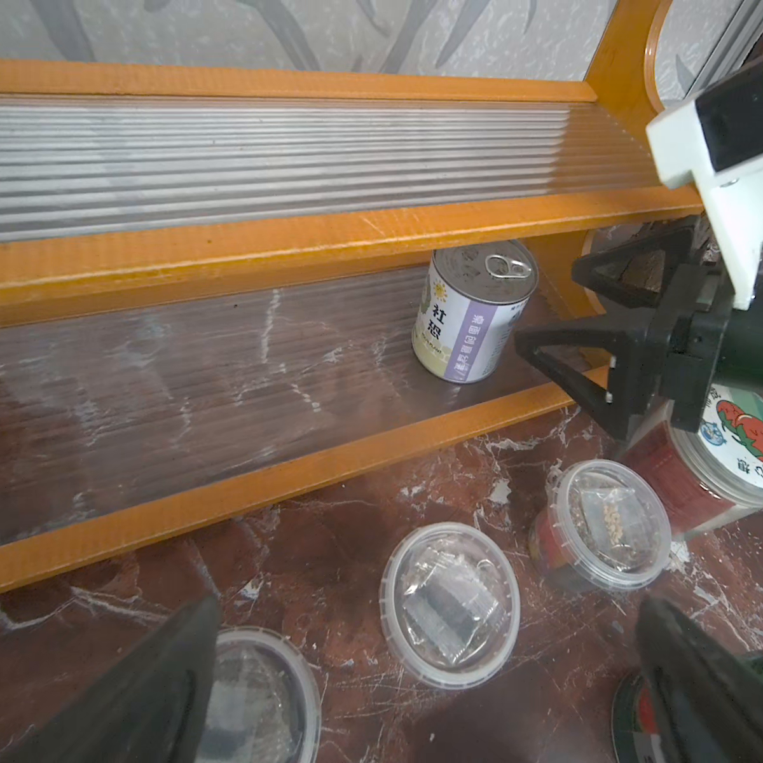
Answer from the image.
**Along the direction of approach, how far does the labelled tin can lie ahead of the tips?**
208mm

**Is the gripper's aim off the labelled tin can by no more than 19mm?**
nope

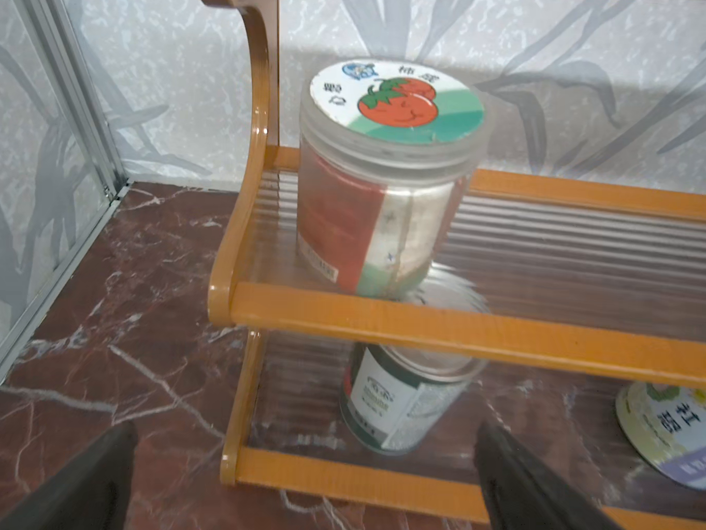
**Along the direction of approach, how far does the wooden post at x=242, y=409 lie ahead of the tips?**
117mm

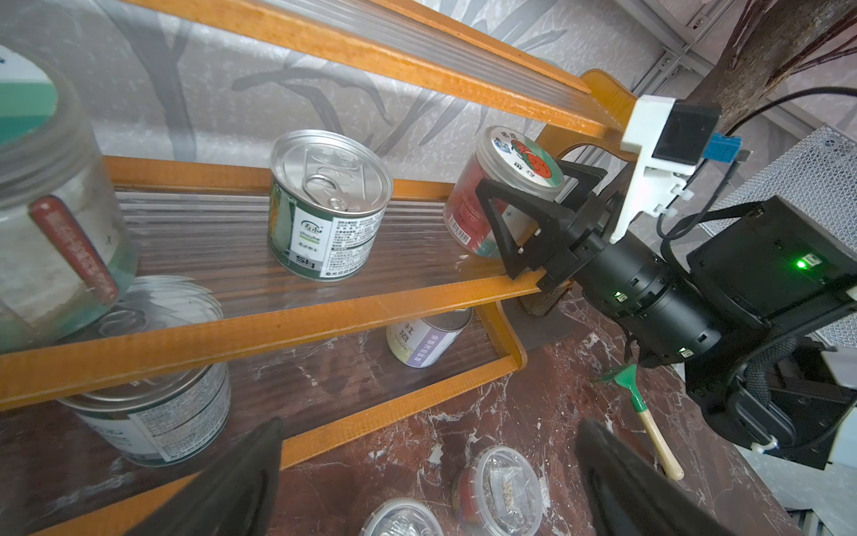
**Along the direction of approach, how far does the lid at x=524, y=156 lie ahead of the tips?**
213mm

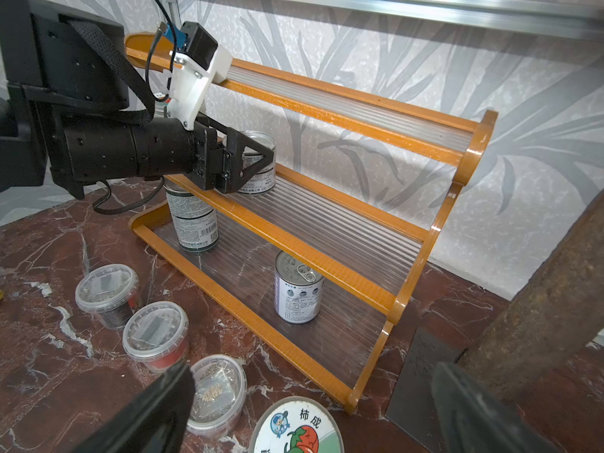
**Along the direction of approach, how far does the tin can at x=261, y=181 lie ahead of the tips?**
300mm

